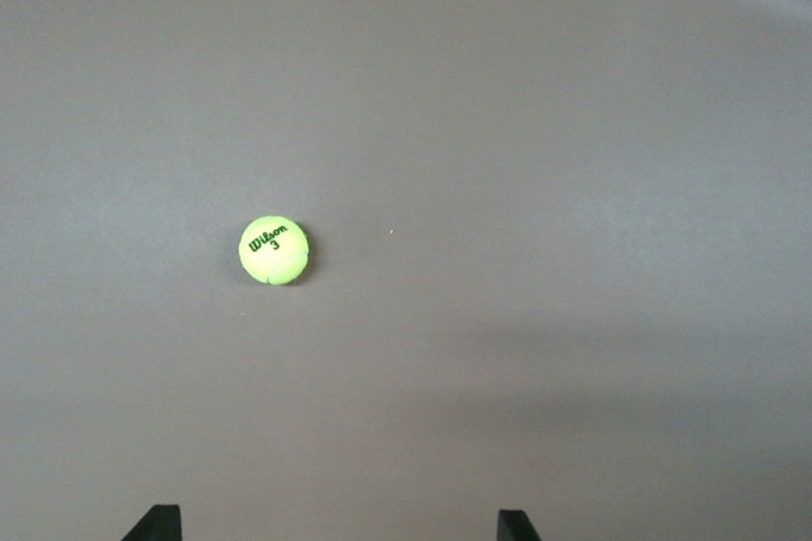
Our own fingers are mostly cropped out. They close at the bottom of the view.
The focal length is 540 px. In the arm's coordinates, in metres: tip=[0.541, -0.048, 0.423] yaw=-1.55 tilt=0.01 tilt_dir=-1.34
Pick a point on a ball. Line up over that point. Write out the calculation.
Ball: at (273, 248)
Going straight down, the gripper lands at: (362, 359)
Offset right in the image: about -0.083 m
Offset up in the image: about 0.118 m
Image right, in the arm's axes = (cos(yaw), sin(yaw)) = (cos(-1.55), sin(-1.55)) = (0.021, -1.000)
Image up, in the arm's axes = (-sin(yaw), cos(yaw)) = (1.000, 0.021)
Move = offset right * image right + offset up * image up = -0.083 * (0.021, -1.000) + 0.118 * (1.000, 0.021) = (0.116, 0.085) m
Target = tip + move = (0.541, -0.048) + (0.116, 0.085) = (0.657, 0.037) m
Distance to move = sqrt(0.116^2 + 0.085^2) = 0.144 m
Lined up to begin with (within 0.02 m)? 0.144 >= 0.02, so no
